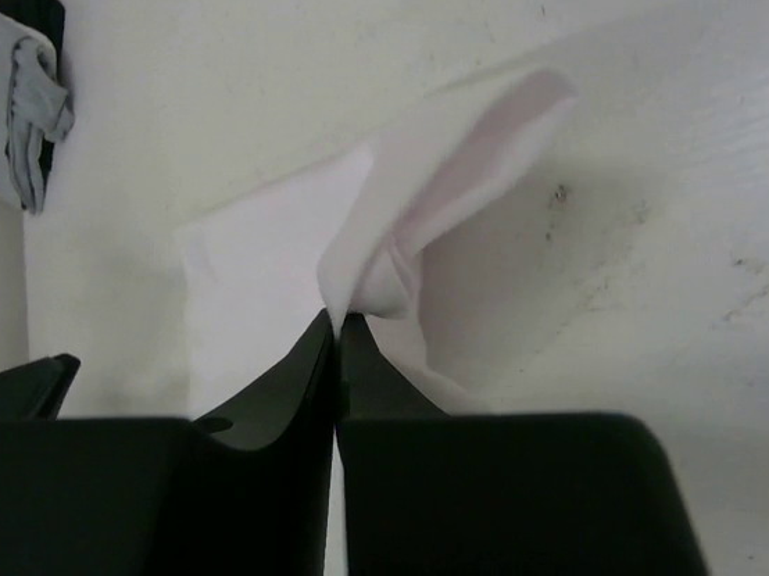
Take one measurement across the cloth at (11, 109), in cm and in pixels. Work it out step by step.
True size ≈ 20.6 cm
Edge pixels: (6, 200), (17, 27)
Size in the image = √((17 − 6)² + (200 − 27)²) = 173 px
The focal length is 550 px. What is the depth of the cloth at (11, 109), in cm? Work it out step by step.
Depth = focal length × true size / size in the image = 550 × 20.6 / 173 = 65.5 cm
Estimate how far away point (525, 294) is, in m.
0.237
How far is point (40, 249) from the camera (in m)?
0.679
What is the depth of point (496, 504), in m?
0.030
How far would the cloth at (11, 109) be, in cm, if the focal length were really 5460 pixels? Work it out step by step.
Depth = focal length × true size / size in the image = 5460 × 20.6 / 173 = 650.2 cm
